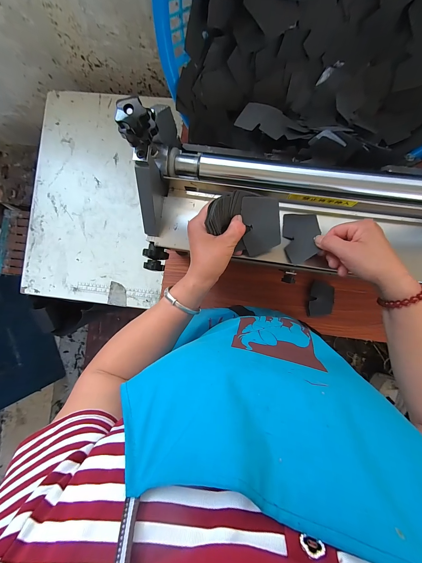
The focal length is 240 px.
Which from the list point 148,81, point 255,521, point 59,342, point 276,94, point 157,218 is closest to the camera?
point 255,521

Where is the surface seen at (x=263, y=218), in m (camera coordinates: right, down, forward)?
(0.075, -0.091, 0.337)

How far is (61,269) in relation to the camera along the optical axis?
0.61 metres

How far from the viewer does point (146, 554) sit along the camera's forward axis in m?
0.12

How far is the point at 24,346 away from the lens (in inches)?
44.91

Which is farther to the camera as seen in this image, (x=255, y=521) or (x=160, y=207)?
(x=160, y=207)

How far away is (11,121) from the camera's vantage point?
894mm

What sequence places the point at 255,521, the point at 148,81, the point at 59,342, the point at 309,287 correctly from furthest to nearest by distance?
the point at 59,342 → the point at 148,81 → the point at 309,287 → the point at 255,521

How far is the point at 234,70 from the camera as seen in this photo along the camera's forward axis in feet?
1.42

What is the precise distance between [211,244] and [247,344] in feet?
0.44

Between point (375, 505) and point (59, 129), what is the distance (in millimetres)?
870

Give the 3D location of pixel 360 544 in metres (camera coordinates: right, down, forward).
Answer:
(0.082, 0.145, 0.130)

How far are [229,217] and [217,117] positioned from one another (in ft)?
0.92

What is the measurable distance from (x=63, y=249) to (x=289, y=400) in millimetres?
643

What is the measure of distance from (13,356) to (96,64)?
3.877 ft

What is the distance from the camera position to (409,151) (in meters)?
0.46

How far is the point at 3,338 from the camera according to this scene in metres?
1.07

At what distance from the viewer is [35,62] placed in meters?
0.64

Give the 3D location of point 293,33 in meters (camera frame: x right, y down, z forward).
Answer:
(0.135, -0.404, 0.385)

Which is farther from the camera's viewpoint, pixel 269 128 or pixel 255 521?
pixel 269 128

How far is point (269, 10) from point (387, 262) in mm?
420

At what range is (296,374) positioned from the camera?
21.3 cm

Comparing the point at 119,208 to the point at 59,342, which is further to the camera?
the point at 59,342
